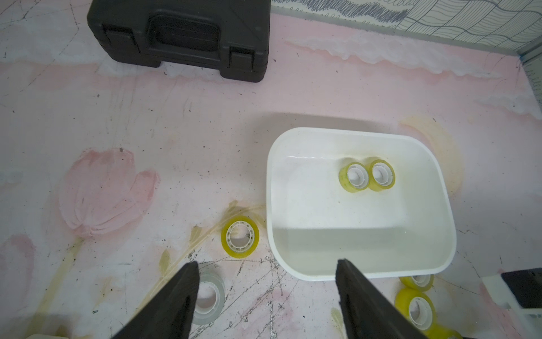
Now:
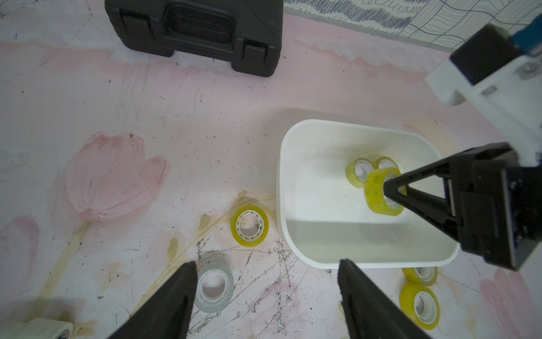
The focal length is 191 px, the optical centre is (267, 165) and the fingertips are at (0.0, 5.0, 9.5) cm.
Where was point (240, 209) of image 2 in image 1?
[230, 219]
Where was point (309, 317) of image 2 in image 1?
[302, 325]
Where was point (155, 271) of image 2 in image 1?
[147, 284]
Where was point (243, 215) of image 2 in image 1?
[234, 225]
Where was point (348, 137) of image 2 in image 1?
[339, 143]
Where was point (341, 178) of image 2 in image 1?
[333, 184]
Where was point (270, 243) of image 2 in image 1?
[261, 252]
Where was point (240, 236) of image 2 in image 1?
[230, 247]
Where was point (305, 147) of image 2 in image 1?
[296, 153]
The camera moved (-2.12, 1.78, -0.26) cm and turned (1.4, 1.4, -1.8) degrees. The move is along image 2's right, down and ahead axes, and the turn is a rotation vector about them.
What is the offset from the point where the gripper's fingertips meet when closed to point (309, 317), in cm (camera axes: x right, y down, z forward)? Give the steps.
Same point in image 1: (302, 325)
Lens distortion: small
With the camera's turn undone = (302, 325) rotated by (-1.4, -1.4, 1.8) degrees = (293, 333)
Disparity in x = 293 - 309 = -16 px
Pixels from centre = 293 - 267 = 26 px
Depth = (focal length * move right - pixels from centre * move ahead) / disparity = (191 * (-2.12) - 26 * (-0.26)) / (-16) = (-404.92 - (-6.76)) / (-16) = -398.16 / (-16) = 24.9 cm
Right of the camera ~ 5.5 cm
Down from the camera ~ 18.7 cm
Offset = (right, down, depth) - fingertips = (5.5, 18.7, 24.9) - (0.0, 5.0, 9.5) = (5.5, 13.7, 15.4) cm
Between the fingers? no
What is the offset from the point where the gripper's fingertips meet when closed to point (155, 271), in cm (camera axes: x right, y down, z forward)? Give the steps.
Same point in image 1: (147, 284)
Lens distortion: small
With the camera's turn undone = (147, 284) rotated by (-1.4, -1.4, 1.8) degrees = (135, 289)
Disparity in x = 135 - 155 = -20 px
Pixels from centre = 135 - 267 = -132 px
Depth = (focal length * move right - pixels from centre * move ahead) / disparity = (191 * (-2.12) - (-132) * (-0.26)) / (-20) = (-404.92 - 34.32) / (-20) = -439.24 / (-20) = 22.0 cm
Right of the camera ~ -13.1 cm
Down from the camera ~ 11.5 cm
Offset = (right, down, depth) - fingertips = (-13.1, 11.5, 22.0) - (0.0, 5.0, 9.5) = (-13.1, 6.5, 12.5) cm
Between the fingers? no
